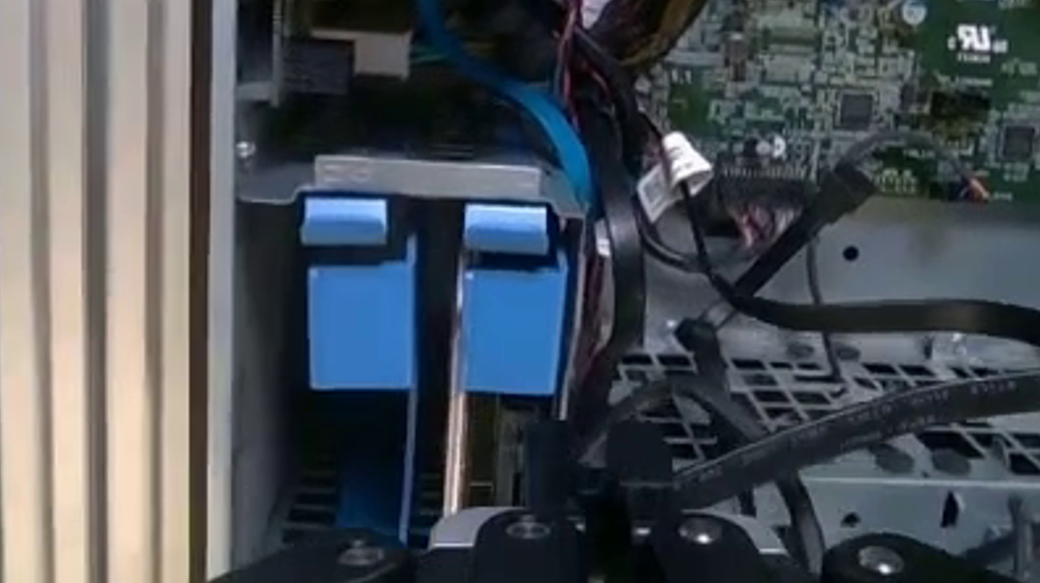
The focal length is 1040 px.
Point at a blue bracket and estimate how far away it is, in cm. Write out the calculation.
Pixel: (518, 261)
Edges: (514, 206), (514, 395)
Span in the image = 395 - 206 = 189 px
Physical span ≈ 4.0 cm
Distance = focal length × physical span / span in the image = 1040 × 4.0 / 189 = 22.0 cm
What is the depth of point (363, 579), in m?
0.103
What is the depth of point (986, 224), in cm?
36.8
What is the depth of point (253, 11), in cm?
20.4
